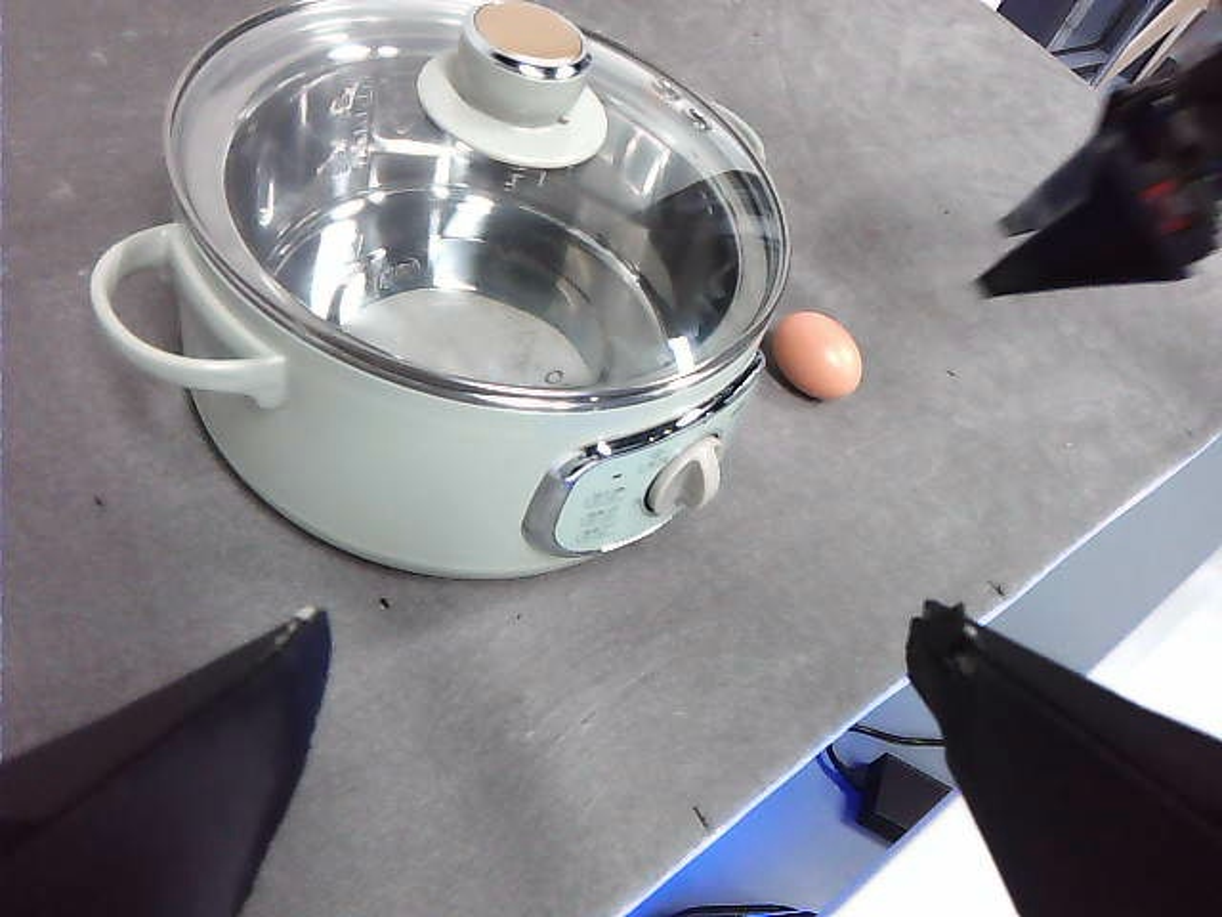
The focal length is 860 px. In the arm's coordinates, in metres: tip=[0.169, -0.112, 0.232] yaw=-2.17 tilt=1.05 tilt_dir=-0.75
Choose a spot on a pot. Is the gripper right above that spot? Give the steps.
Pot: at (384, 449)
Spot straight below the gripper: below the image
Error right in the image ≈ -0.053 m
Error up in the image ≈ 0.126 m
Image right, in the arm's axes = (cos(yaw), sin(yaw)) = (cos(-2.17), sin(-2.17)) = (-0.564, -0.826)
Image up, in the arm's axes = (-sin(yaw), cos(yaw)) = (0.826, -0.564)
Move = error right * image right + error up * image up = -0.053 * (-0.564, -0.826) + 0.126 * (0.826, -0.564) = (0.134, -0.027) m
New position = tip + move = (0.169, -0.112) + (0.134, -0.027) = (0.303, -0.139) m
Distance to move = sqrt(0.134^2 + (-0.027)^2) = 0.137 m
Lined up (within 0.02 m)? 0.137 >= 0.02, so no
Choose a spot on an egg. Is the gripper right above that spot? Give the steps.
Egg: at (818, 352)
Spot straight below the gripper: below the image
Error right in the image ≈ 0.165 m
Error up in the image ≈ 0.299 m
Image right, in the arm's axes = (cos(yaw), sin(yaw)) = (cos(-2.17), sin(-2.17)) = (-0.564, -0.826)
Image up, in the arm's axes = (-sin(yaw), cos(yaw)) = (0.826, -0.564)
Move = error right * image right + error up * image up = 0.165 * (-0.564, -0.826) + 0.299 * (0.826, -0.564) = (0.154, -0.305) m
New position = tip + move = (0.169, -0.112) + (0.154, -0.305) = (0.323, -0.417) m
Distance to move = sqrt(0.154^2 + (-0.305)^2) = 0.342 m
Lined up (within 0.02 m)? 0.342 >= 0.02, so no
